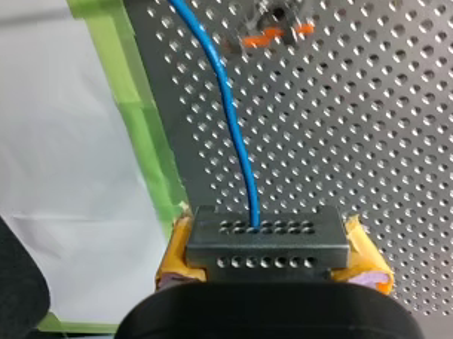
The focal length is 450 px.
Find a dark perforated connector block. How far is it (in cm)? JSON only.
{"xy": [290, 250], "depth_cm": 11.2}
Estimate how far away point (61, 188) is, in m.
0.525
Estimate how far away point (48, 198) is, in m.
0.545
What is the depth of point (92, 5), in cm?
37.7
